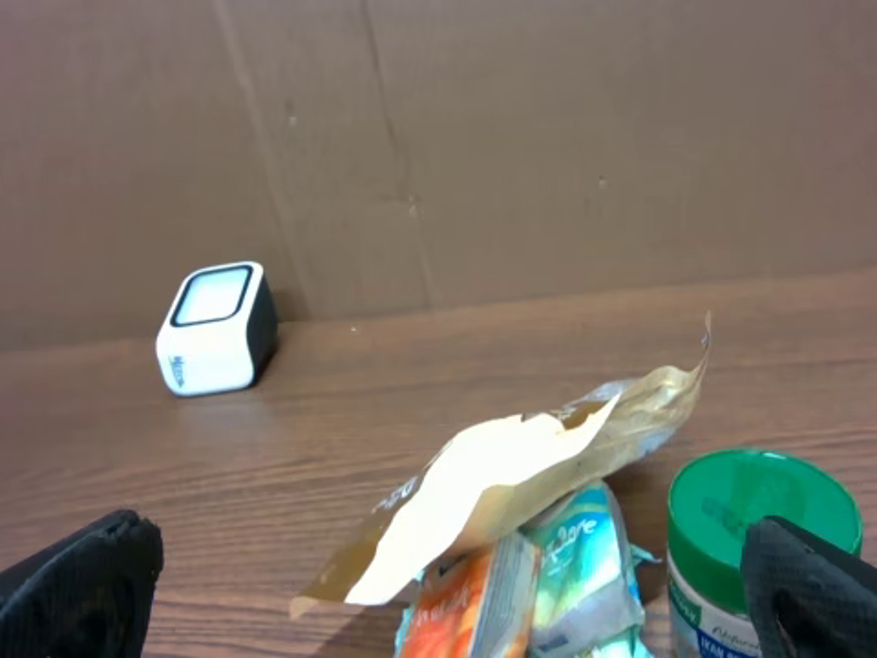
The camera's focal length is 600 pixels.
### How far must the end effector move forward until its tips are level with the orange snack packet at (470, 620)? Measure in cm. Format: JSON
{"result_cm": 7.5}

